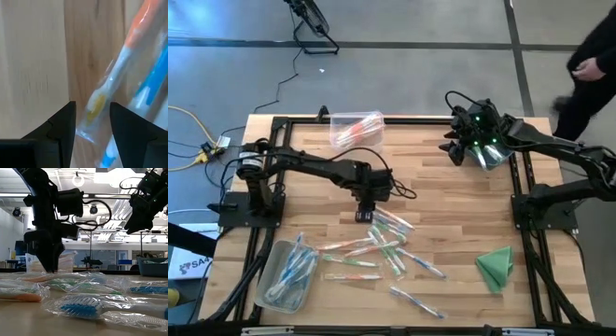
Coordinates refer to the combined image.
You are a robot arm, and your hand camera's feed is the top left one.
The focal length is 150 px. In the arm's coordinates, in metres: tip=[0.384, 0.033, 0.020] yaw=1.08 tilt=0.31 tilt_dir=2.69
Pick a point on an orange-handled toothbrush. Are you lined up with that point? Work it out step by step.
Orange-handled toothbrush: pixel (130, 51)
Where the gripper would land: (93, 109)
Gap right in the image ≈ 0.027 m
Gap up in the image ≈ 0.043 m
Image right, in the arm's axes = (cos(yaw), sin(yaw)) = (cos(1.08), sin(1.08)) = (0.471, 0.882)
Image up, in the arm's axes = (-sin(yaw), cos(yaw)) = (-0.882, 0.471)
Move = gap right * image right + gap up * image up = 0.027 * (0.471, 0.882) + 0.043 * (-0.882, 0.471) = (-0.025, 0.044) m
New position = tip + move = (0.384, 0.033) + (-0.025, 0.044) = (0.359, 0.077) m
Length of the move = sqrt((-0.025)^2 + 0.044^2) = 0.051 m
Lined up (within 0.02 m)? 0.051 >= 0.02, so no
